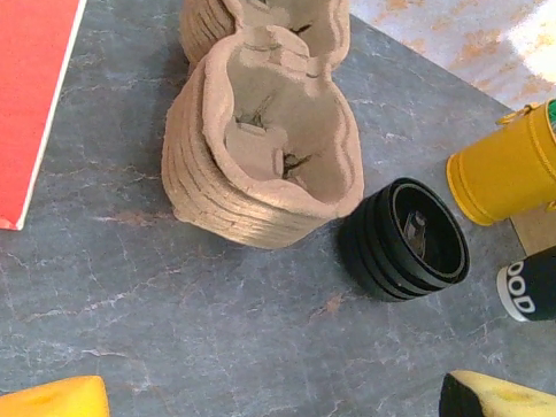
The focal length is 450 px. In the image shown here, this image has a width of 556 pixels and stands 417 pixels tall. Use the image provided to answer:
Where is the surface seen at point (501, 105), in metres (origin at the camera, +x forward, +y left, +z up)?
(0.671, -0.325, 0.150)

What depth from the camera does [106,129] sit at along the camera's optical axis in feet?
0.976

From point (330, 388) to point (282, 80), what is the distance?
214 millimetres

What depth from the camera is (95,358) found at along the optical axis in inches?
9.50

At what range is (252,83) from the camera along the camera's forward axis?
275 millimetres

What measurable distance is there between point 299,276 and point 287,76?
0.483ft

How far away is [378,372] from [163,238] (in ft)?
0.649

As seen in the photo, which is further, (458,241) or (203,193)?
(458,241)

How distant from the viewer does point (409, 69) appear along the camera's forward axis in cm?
55.5

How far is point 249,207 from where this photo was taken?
23.4 centimetres

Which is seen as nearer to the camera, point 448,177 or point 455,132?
point 448,177

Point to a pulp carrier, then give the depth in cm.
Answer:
[260, 148], 29.1 cm

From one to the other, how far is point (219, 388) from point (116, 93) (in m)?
0.209

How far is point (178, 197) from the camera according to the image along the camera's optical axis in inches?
9.89

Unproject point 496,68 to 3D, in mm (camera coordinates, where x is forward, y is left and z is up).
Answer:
(652, -309, 197)

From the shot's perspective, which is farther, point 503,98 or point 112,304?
point 503,98

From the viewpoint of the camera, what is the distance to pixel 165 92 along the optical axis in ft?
1.103

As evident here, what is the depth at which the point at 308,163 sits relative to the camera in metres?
0.289
